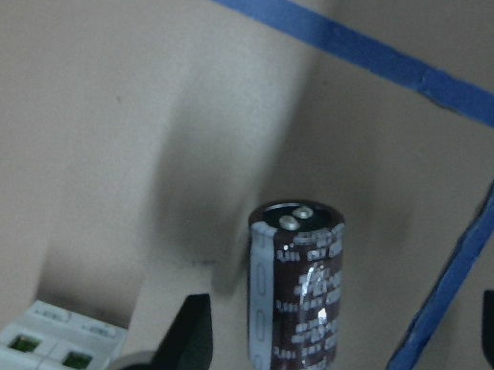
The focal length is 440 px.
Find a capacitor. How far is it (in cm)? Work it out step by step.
Location: (296, 234)
Edge pixels: (248, 285), (339, 286)
Size in the image = √((339 − 248)² + (286 − 285)²) = 91 px
Real size ≈ 2.8 cm
Distance from the camera = focal length × real size ÷ size in the image = 440 × 2.8 ÷ 91 = 13.5 cm
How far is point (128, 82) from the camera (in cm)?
14.4
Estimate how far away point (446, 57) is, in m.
0.14
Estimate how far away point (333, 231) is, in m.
0.13
